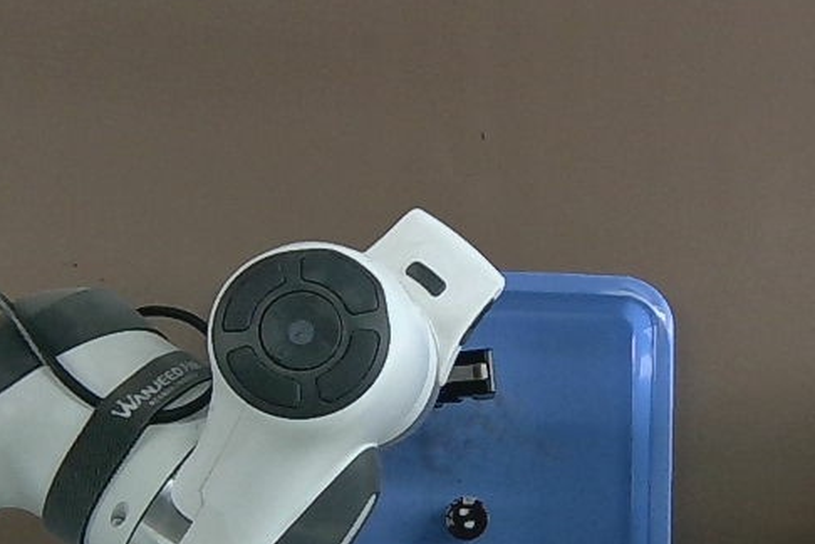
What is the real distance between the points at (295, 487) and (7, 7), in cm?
60.5
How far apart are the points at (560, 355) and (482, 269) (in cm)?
27.3
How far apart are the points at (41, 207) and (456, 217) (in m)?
0.32
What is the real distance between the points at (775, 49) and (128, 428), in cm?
62.4
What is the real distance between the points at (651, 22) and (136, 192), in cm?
41.6
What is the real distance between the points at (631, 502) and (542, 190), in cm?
24.6
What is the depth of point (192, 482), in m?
0.46
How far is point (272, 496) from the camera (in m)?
0.46
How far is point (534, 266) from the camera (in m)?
0.87
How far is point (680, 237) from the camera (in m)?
0.88
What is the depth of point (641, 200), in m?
0.88
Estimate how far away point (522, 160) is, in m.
0.88
